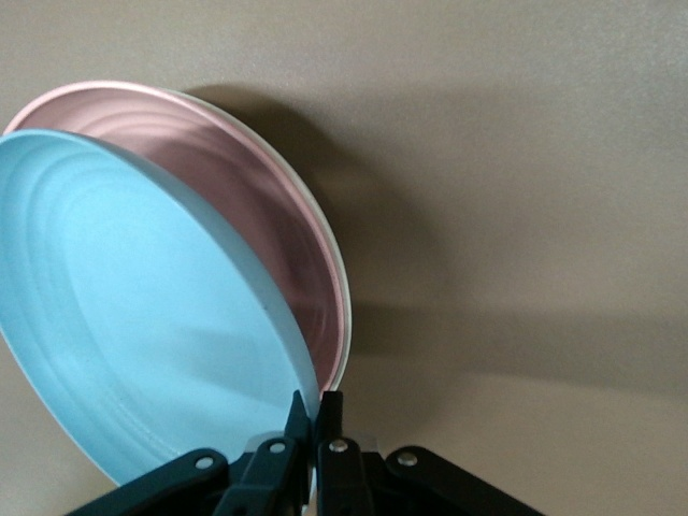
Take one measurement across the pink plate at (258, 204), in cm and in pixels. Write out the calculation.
Physical size: about 14.7 cm
Edges: (71, 85), (350, 312)
Size in the image = sqrt((350 - 71)^2 + (312 - 85)^2) = 360 px
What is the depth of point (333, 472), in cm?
10.5
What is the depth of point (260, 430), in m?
0.185
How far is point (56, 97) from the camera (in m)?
0.168
